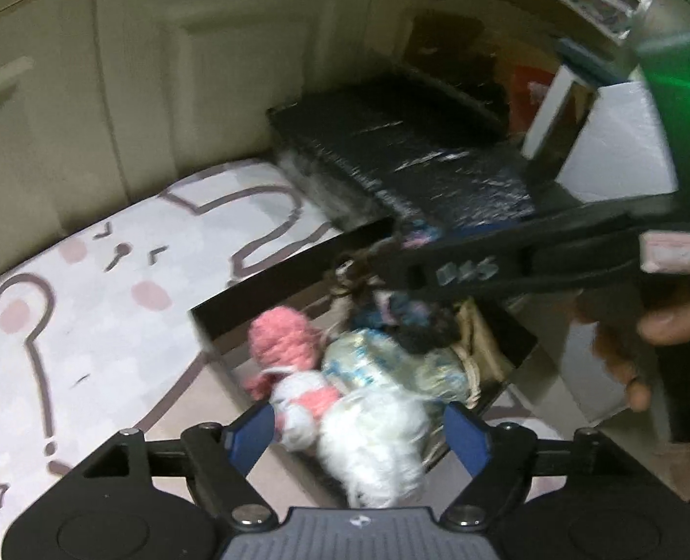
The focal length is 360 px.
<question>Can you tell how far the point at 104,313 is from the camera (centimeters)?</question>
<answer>29.3</answer>
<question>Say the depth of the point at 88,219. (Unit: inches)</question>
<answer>14.2</answer>
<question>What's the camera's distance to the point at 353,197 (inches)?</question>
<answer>14.3</answer>
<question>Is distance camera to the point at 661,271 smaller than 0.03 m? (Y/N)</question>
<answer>N.</answer>
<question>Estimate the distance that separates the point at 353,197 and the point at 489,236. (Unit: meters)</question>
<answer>0.261</answer>
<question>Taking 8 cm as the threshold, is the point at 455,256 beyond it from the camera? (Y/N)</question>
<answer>Y.</answer>
